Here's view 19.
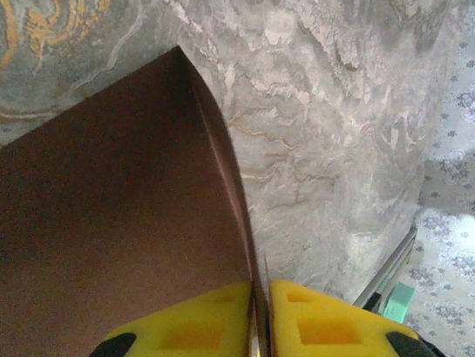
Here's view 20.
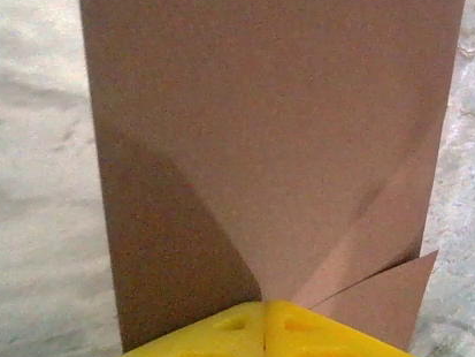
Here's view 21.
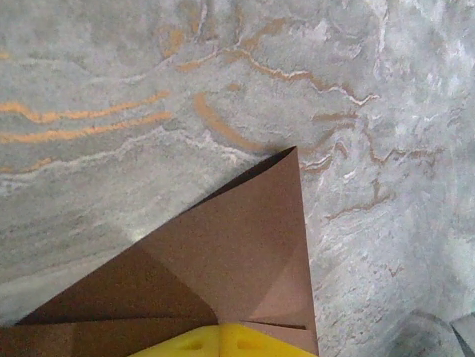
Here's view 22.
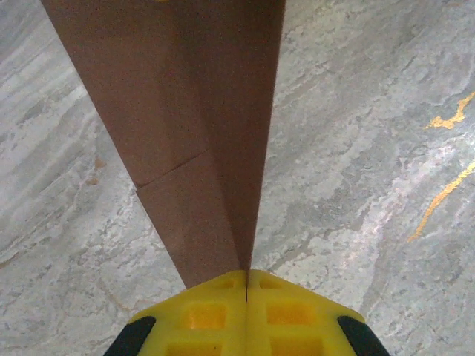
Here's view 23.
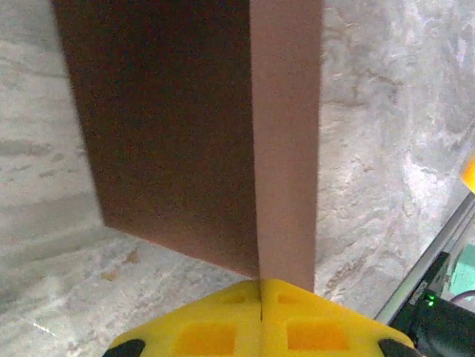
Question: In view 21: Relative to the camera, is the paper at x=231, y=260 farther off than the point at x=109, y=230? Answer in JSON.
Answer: {"result": true}

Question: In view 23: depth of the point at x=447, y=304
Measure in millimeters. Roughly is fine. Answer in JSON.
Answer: {"result_mm": 377}

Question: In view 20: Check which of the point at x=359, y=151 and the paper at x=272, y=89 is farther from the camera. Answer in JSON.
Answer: {"result": "point at x=359, y=151"}

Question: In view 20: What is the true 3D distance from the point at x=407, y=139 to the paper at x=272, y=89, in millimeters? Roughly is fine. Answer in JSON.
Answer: {"result_mm": 56}

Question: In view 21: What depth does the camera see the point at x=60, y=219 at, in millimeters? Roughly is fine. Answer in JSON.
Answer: {"result_mm": 59}

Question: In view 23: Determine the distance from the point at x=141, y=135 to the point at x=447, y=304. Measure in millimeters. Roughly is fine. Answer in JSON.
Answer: {"result_mm": 404}

